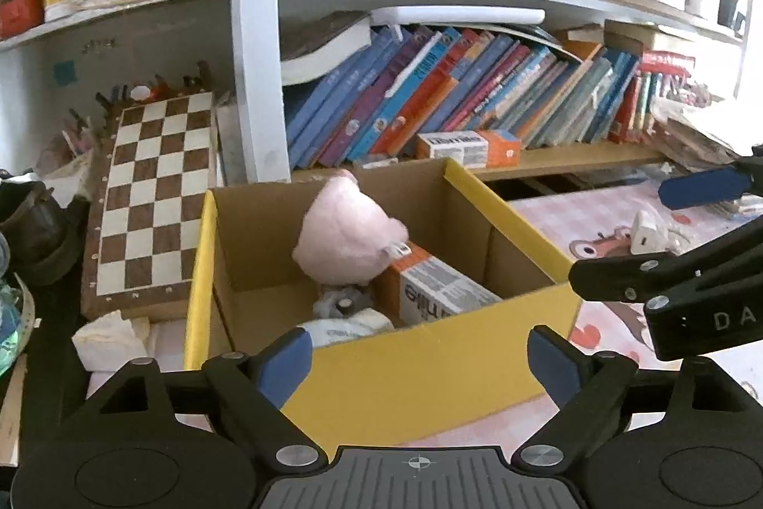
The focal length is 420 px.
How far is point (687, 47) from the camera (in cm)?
70.2
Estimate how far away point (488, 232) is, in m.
0.354
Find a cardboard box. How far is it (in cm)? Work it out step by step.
Location: (474, 150)
Opposite edges: (416, 151), (521, 148)
Size in the image = sqrt((521 - 416)^2 + (151 - 148)^2) = 105 px
Real size ≈ 15.5 cm
Distance from the camera = focal length * real size / size in the image = 420 * 15.5 / 105 = 62.0 cm
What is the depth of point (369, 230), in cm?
31.2
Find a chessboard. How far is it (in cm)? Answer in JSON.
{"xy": [154, 175], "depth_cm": 37.7}
